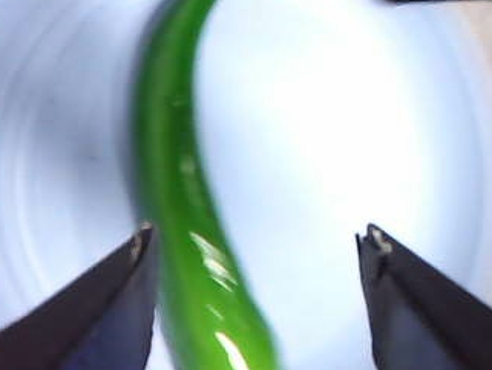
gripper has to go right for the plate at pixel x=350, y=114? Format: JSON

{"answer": true}

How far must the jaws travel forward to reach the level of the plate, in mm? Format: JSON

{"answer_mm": 207}

